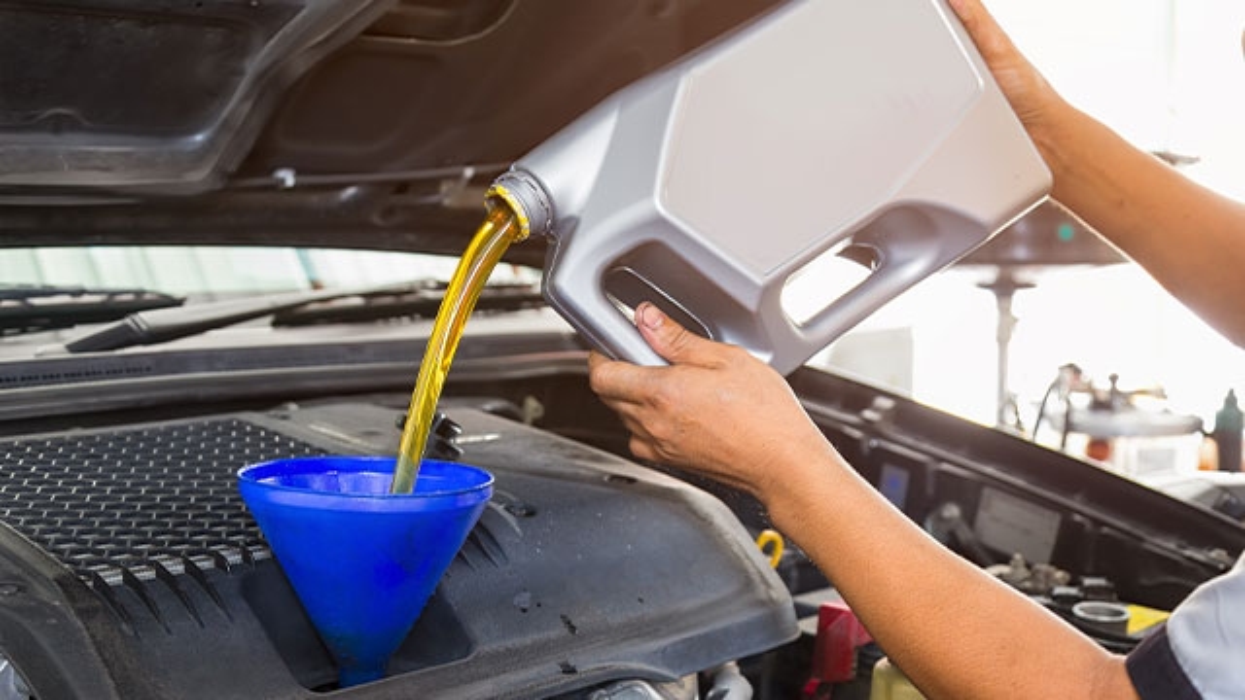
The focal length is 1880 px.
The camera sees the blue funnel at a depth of 1.17 m.
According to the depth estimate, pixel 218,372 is 1.77 m from the camera.
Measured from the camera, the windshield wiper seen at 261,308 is 1.93 m away.
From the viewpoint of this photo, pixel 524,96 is 1.79 m away.
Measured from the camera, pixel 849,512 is 1.26 m away.
